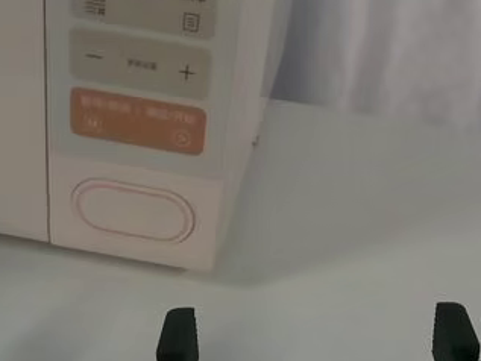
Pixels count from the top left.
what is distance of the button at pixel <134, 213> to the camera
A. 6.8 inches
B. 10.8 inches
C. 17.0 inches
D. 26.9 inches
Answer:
B
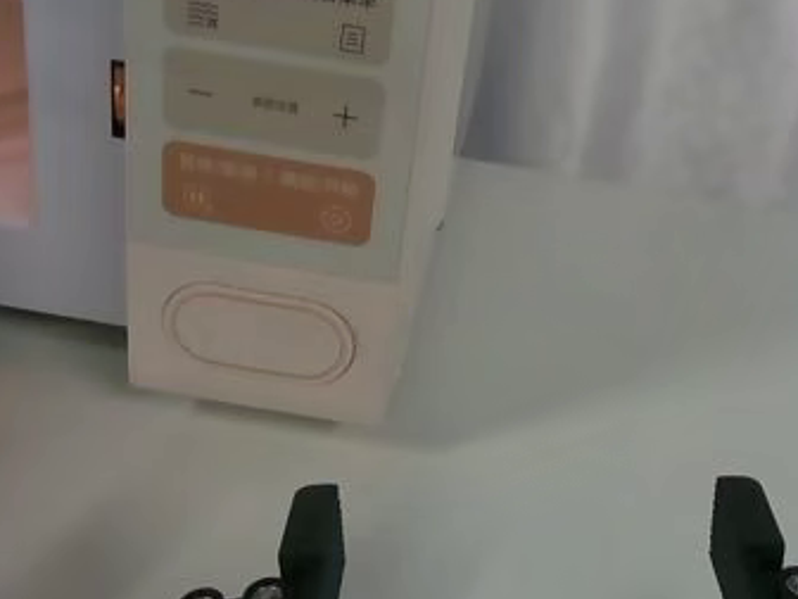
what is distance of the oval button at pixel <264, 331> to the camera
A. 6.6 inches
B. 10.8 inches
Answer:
B
